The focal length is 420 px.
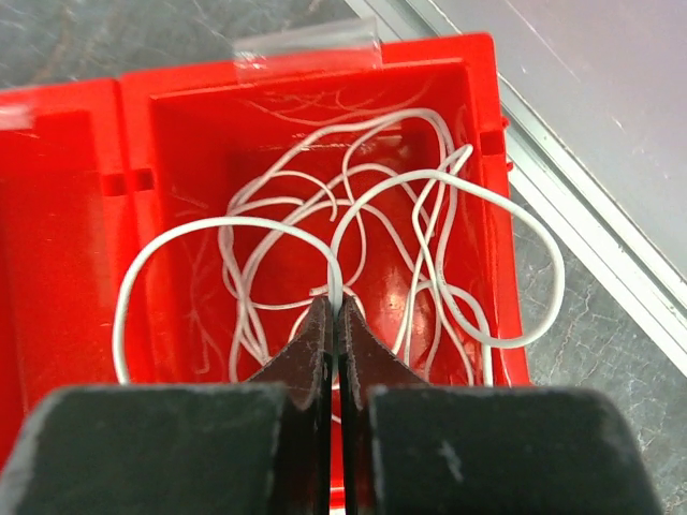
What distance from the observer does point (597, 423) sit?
3.2 centimetres

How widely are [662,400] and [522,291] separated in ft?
0.29

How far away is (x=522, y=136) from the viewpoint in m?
0.22

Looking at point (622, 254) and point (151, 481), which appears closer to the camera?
point (151, 481)

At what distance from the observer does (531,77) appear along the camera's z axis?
21.8 cm

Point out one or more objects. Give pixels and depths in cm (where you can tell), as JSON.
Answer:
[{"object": "white cables", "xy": [354, 231]}, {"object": "red bin", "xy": [311, 81], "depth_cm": 13.3}]

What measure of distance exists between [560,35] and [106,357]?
266 mm

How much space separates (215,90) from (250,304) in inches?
3.90

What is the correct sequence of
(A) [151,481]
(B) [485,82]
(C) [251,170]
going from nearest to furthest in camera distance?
(A) [151,481], (B) [485,82], (C) [251,170]

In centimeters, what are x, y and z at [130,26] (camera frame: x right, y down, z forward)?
(-10.7, -11.8, 21.0)

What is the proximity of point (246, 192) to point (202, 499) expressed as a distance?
0.593 ft

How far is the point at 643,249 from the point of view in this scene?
21.5 centimetres

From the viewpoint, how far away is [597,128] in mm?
206

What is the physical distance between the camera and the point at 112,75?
0.21 meters

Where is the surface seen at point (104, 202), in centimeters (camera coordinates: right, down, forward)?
(-7.6, -1.8, 13.4)

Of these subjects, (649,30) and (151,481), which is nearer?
(151,481)

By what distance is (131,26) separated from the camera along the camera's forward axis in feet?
0.69

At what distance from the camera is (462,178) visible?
5.37 inches
